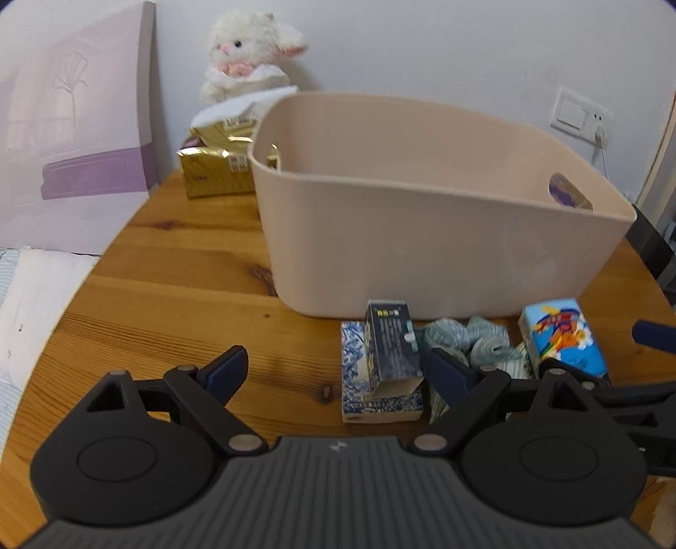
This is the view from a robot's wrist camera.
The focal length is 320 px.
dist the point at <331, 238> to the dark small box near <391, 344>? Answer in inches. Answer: 2.6
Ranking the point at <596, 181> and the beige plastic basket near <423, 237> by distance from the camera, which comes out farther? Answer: point at <596, 181>
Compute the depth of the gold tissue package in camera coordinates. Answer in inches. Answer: 12.6
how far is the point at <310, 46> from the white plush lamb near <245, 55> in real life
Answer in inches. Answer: 5.6
